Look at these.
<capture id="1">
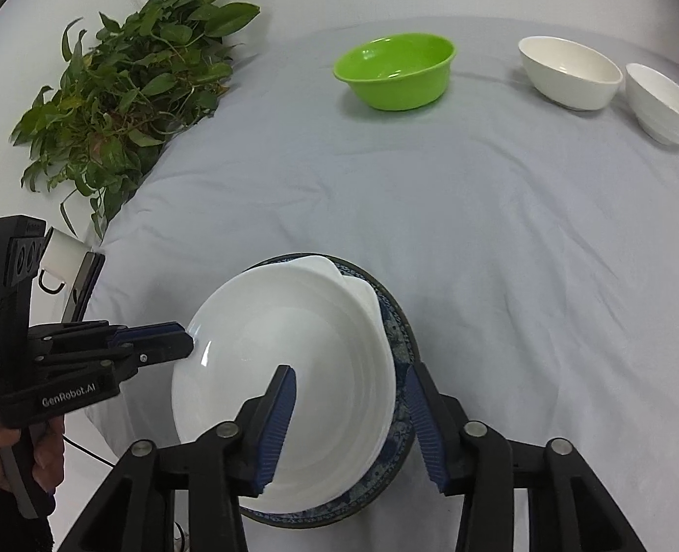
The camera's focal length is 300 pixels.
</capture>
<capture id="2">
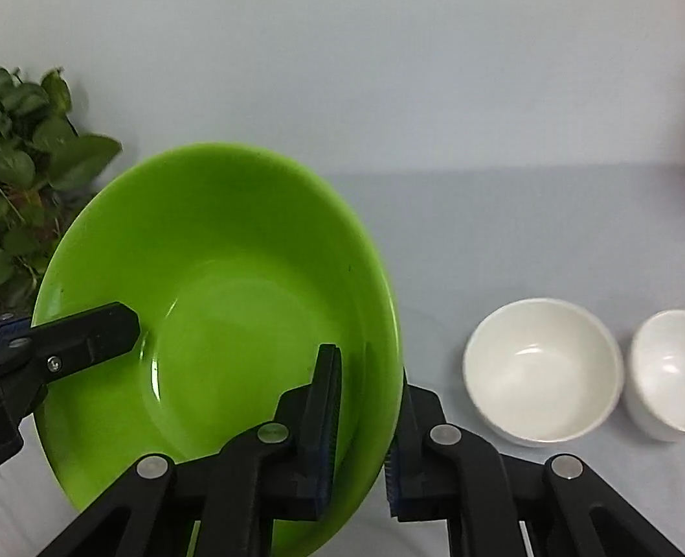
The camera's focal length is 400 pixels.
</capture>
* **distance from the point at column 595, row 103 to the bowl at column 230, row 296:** 40.7 centimetres
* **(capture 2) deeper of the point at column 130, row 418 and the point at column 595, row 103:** the point at column 595, row 103
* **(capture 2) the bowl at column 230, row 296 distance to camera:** 16.3 centimetres
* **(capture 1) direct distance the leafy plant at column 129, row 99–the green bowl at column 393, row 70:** 49.9 centimetres
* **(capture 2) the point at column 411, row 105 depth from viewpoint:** 39.2 centimetres
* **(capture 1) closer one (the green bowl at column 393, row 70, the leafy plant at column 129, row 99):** the green bowl
